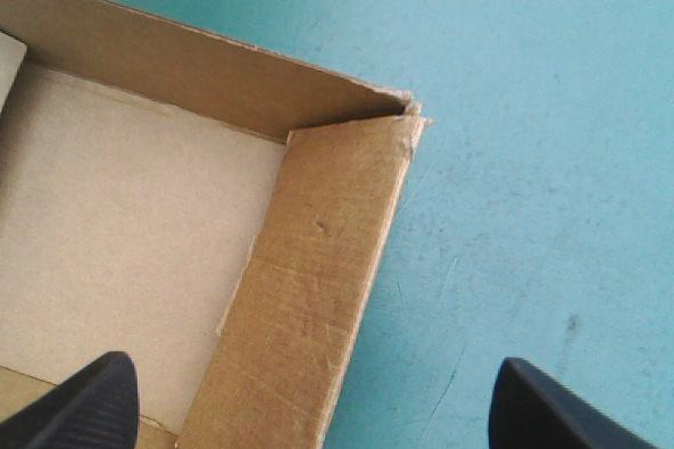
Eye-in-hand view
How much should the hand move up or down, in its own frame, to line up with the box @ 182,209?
24 mm down
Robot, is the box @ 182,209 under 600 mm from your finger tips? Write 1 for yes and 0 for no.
1
